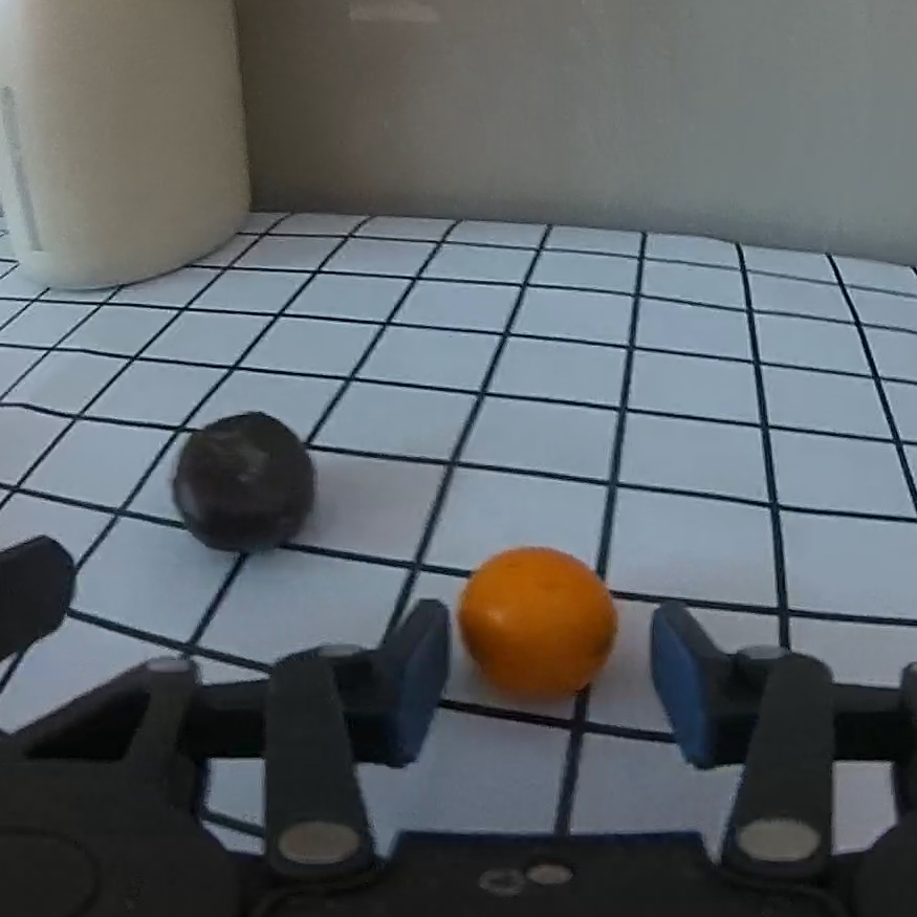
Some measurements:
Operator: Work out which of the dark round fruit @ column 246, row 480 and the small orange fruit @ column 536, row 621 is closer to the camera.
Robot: the small orange fruit
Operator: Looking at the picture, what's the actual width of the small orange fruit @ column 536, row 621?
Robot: 1.3 inches
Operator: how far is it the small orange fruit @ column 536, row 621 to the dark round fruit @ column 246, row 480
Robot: 3.5 inches
